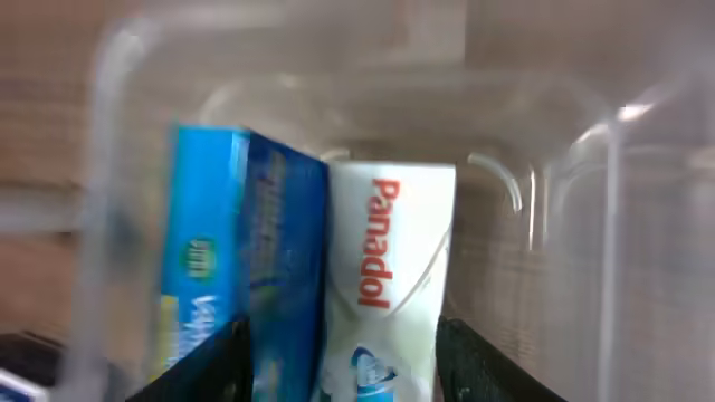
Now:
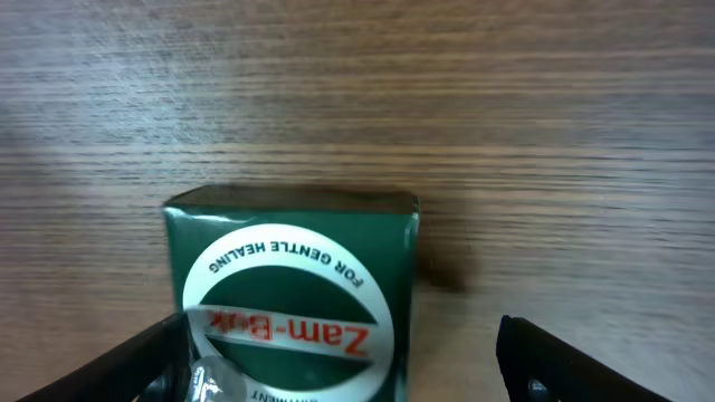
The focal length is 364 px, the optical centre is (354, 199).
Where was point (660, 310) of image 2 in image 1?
out of view
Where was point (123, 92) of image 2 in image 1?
out of view
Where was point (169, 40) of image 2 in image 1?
out of view
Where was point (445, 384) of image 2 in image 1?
out of view
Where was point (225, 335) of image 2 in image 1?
out of view
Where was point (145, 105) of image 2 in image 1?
out of view
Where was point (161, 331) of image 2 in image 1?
on the gripper
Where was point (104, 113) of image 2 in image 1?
out of view
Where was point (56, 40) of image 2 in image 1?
out of view
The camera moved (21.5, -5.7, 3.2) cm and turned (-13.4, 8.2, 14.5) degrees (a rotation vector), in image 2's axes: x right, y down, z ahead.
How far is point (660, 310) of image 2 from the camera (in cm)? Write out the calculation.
In image 1: out of view, so can't triangulate
Depth by eye ~ 10.7 cm
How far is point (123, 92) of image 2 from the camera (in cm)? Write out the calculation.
In image 1: out of view, so can't triangulate
Depth by eye ~ 10.8 cm
